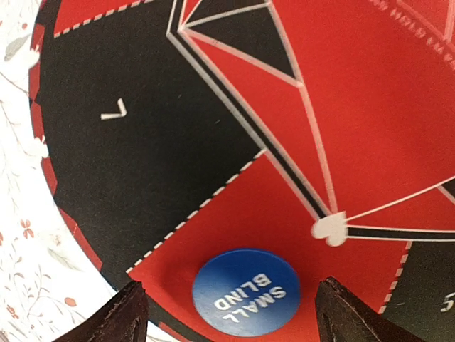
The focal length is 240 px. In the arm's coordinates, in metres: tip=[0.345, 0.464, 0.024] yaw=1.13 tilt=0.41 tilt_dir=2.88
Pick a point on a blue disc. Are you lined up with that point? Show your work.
Blue disc: pixel (247, 295)
Going straight down, the gripper lands at: (232, 288)
Offset right in the picture ~ 0.006 m
Offset up in the picture ~ -0.004 m
Picture right, in the arm's axes = (cos(yaw), sin(yaw)) = (cos(1.13), sin(1.13)) = (0.427, 0.904)
Picture up, in the arm's axes = (-sin(yaw), cos(yaw)) = (-0.904, 0.427)
Move = offset right * picture right + offset up * picture up = 0.006 * (0.427, 0.904) + (-0.004) * (-0.904, 0.427) = (0.006, 0.004) m
New position = tip + move = (0.345, 0.464) + (0.006, 0.004) = (0.351, 0.468) m
Distance to move = sqrt(0.006**2 + 0.004**2) = 0.007 m
Lined up (within 0.02 m)? 0.007 < 0.02, so yes
